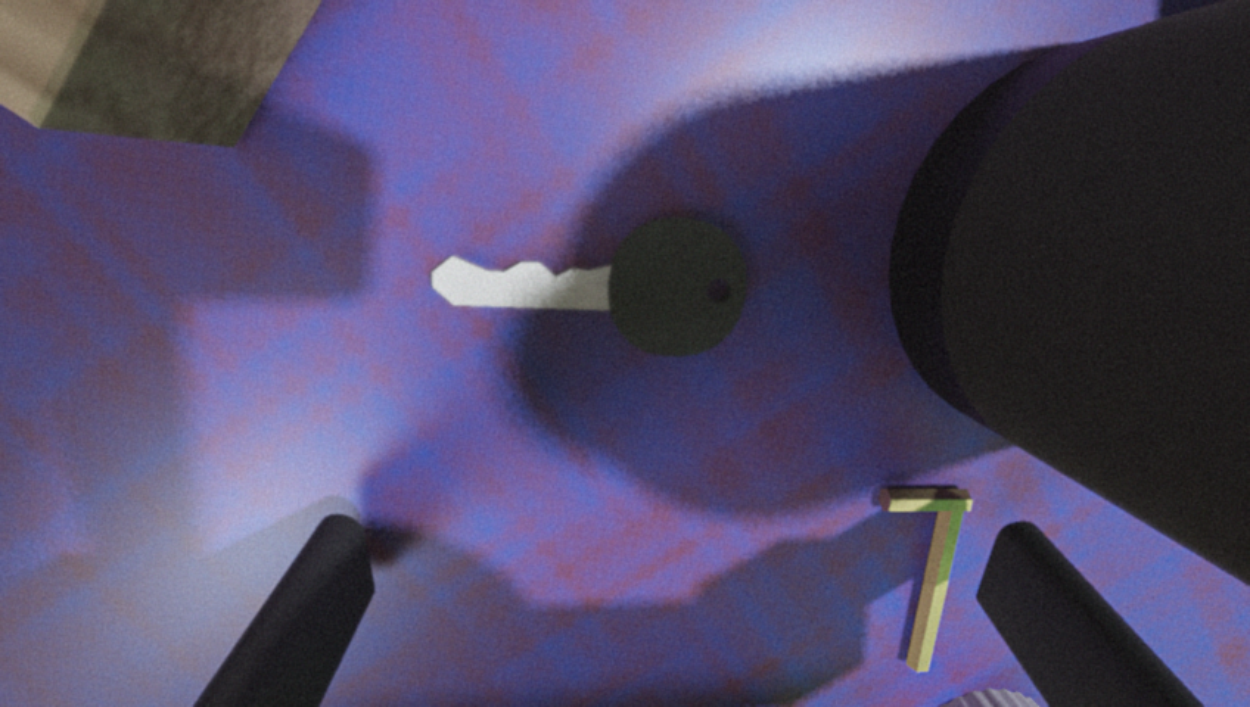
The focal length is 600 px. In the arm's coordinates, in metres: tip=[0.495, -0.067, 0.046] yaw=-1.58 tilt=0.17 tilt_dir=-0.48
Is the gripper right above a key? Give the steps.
Key: at (631, 286)
Going straight down, the gripper lands at: (669, 526)
Gap right in the image ≈ -0.008 m
Gap up in the image ≈ 0.045 m
Image right, in the arm's axes = (cos(yaw), sin(yaw)) = (cos(-1.58), sin(-1.58)) = (-0.009, -1.000)
Image up, in the arm's axes = (-sin(yaw), cos(yaw)) = (1.000, -0.009)
Move = gap right × image right + gap up × image up = -0.008 × (-0.009, -1.000) + 0.045 × (1.000, -0.009) = (0.045, 0.008) m
Target = tip + move = (0.495, -0.067) + (0.045, 0.008) = (0.540, -0.059) m
Distance to move = √(0.045² + 0.008²) = 0.046 m
Lined up (within 0.02 m)? 0.046 ≥ 0.02, so no
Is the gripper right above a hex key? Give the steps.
Hex key: at (935, 563)
Going straight down, the gripper lands at: (669, 526)
Gap right in the image ≈ 0.049 m
Gap up in the image ≈ -0.008 m
Image right, in the arm's axes = (cos(yaw), sin(yaw)) = (cos(-1.58), sin(-1.58)) = (-0.009, -1.000)
Image up, in the arm's axes = (-sin(yaw), cos(yaw)) = (1.000, -0.009)
Move = gap right × image right + gap up × image up = 0.049 × (-0.009, -1.000) + (-0.008) × (1.000, -0.009) = (-0.008, -0.049) m
Target = tip + move = (0.495, -0.067) + (-0.008, -0.049) = (0.487, -0.116) m
Distance to move = √((-0.008)² + (-0.049)²) = 0.050 m
Lined up (within 0.02 m)? 0.050 ≥ 0.02, so no
